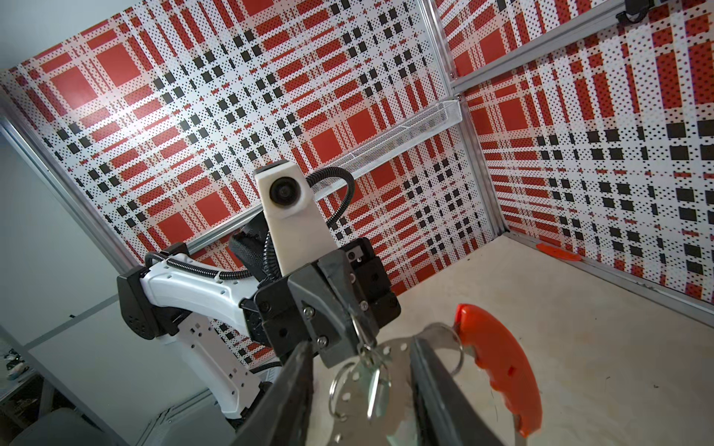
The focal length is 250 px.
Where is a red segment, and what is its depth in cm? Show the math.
Position in the image: (115, 59)
Edges: (106, 72), (130, 57)
Size in pixels = sqrt((130 - 106)^2 + (72 - 57)^2) = 28 px
Real size: about 6.6 cm
Distance from the camera = focal length * real size / size in pixels = 250 * 6.6 / 28 = 58.9 cm
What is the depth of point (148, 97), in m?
0.628
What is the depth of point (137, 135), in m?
0.642
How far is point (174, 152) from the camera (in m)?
0.664
